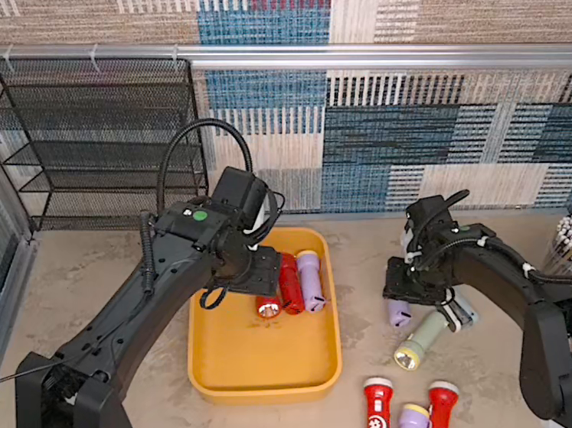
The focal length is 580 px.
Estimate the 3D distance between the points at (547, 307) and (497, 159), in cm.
63.6
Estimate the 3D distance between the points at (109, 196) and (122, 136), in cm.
15.1
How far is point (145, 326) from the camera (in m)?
0.557
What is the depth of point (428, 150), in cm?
114.5
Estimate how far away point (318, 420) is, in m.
0.938
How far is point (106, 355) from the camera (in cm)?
51.4
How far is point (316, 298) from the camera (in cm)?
104.9
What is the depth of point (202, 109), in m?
1.065
